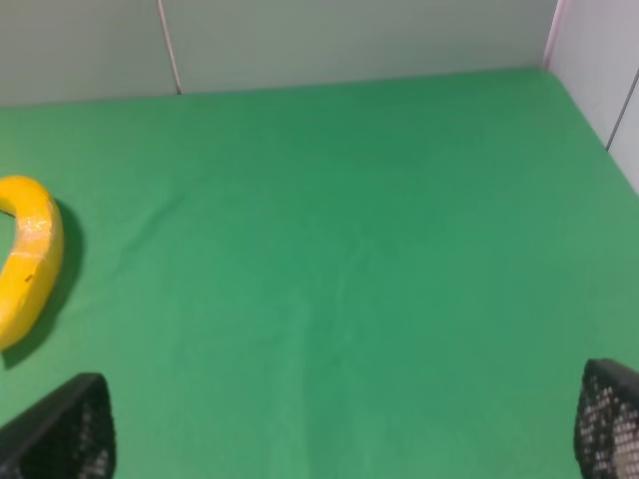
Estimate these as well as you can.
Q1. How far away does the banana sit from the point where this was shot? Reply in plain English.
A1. It's about 45.1 centimetres away.

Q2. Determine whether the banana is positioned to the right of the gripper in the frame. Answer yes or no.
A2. no

